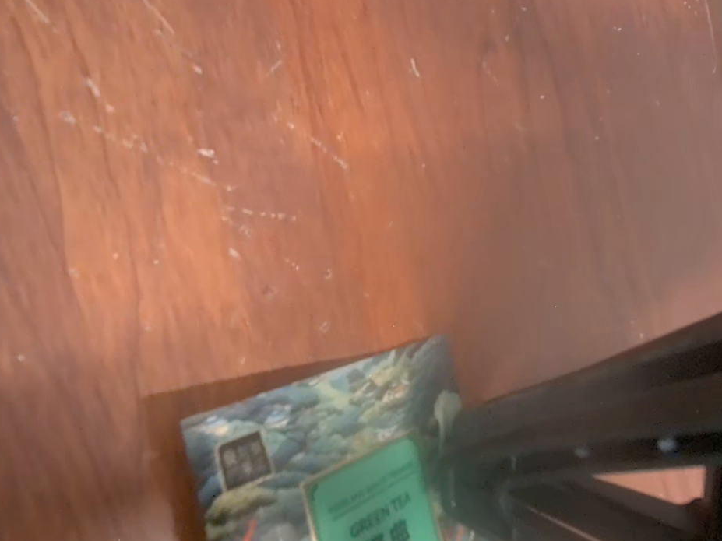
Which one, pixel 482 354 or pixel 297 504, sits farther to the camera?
pixel 482 354

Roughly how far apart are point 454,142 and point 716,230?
0.603 feet

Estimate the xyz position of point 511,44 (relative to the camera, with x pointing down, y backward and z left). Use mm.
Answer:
(-72, -186, -51)

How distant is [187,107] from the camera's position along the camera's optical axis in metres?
0.113

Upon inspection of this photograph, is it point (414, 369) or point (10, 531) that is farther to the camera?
point (414, 369)

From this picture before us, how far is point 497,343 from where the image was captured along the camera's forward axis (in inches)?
6.23

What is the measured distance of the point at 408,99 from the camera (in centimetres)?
15.2

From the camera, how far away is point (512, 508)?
0.396 feet

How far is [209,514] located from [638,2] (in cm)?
26.9

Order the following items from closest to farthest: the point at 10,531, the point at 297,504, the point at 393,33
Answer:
1. the point at 10,531
2. the point at 297,504
3. the point at 393,33

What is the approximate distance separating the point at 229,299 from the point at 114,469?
0.037 metres

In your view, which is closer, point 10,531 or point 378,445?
point 10,531

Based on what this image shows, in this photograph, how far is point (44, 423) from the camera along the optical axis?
0.087m

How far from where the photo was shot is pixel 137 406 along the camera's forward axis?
0.315ft

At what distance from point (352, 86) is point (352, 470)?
9.1 centimetres

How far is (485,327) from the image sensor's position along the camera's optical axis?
0.156 m

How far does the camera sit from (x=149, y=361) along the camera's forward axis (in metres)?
0.099

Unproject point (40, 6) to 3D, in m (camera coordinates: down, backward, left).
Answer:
(-0.045, -0.099, 0.059)

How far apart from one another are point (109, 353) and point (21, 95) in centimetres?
4.6

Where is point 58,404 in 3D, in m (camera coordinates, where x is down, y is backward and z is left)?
(0.022, -0.089, 0.053)

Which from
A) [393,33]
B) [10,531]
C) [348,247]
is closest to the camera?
[10,531]

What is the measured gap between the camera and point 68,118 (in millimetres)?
99

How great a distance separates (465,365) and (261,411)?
6.4cm
